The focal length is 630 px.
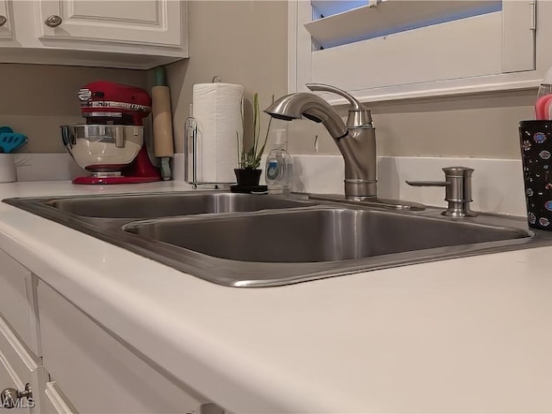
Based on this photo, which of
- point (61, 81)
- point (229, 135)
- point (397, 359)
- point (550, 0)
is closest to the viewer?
point (397, 359)

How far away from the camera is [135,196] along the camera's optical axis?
4.93 ft

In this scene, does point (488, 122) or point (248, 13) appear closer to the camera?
point (488, 122)

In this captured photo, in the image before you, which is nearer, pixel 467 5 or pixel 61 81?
pixel 467 5

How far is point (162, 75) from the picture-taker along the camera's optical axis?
2197 millimetres

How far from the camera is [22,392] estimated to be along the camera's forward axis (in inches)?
39.0

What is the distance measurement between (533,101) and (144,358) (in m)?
0.78

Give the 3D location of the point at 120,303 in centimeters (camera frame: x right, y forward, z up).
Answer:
(-12, 50, -8)

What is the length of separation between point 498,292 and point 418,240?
51 centimetres

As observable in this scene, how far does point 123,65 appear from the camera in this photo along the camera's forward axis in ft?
7.36

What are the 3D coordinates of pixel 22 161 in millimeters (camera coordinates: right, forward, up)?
(-875, 2154, 157)

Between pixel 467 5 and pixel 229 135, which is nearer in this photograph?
pixel 467 5

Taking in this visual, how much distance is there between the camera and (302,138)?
5.13 ft

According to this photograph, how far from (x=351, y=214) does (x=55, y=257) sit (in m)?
0.59

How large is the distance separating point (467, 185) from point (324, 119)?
1.08 feet

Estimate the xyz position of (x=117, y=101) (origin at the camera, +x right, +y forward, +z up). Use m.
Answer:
(-0.50, 1.97, 0.33)

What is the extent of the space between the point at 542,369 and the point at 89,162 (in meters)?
1.78

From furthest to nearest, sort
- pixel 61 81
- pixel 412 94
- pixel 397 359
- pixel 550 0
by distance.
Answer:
pixel 61 81 → pixel 412 94 → pixel 550 0 → pixel 397 359

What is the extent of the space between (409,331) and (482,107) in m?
0.80

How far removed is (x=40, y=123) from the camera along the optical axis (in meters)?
2.20

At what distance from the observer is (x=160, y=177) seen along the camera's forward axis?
7.12ft

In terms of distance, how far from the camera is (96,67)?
2265mm

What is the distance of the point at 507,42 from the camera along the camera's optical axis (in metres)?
1.03
